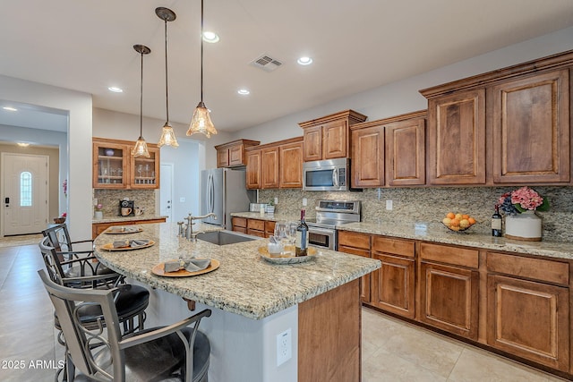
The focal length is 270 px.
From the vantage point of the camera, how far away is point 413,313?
8.72ft

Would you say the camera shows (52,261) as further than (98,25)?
No

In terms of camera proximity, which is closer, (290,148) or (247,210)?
(290,148)

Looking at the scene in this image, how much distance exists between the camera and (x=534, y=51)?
96.9 inches

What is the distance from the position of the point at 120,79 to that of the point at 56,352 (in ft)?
9.69

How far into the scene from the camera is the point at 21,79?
10.9 ft

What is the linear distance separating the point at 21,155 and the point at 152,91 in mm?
6610

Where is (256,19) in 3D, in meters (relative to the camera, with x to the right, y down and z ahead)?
(-0.25, -1.41, 2.20)

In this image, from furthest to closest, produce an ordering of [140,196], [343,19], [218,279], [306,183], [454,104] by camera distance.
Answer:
[140,196] > [306,183] > [454,104] > [343,19] > [218,279]

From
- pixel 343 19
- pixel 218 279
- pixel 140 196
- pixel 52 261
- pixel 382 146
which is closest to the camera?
pixel 218 279

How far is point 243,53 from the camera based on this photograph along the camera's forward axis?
272 cm

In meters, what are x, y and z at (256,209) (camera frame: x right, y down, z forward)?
(-0.60, 0.37, 5.34)

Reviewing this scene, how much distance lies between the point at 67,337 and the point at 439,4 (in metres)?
2.97

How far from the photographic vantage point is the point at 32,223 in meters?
7.59

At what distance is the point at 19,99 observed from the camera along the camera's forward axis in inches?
131

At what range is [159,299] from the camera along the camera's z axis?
1.91 m

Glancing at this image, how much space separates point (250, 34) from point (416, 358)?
310 cm

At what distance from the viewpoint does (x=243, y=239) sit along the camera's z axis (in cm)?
262

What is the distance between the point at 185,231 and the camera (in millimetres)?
2189

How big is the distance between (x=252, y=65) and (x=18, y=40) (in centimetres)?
217

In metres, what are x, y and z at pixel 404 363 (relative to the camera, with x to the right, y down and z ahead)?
(0.93, 1.36, 2.11)

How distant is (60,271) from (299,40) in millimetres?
2601
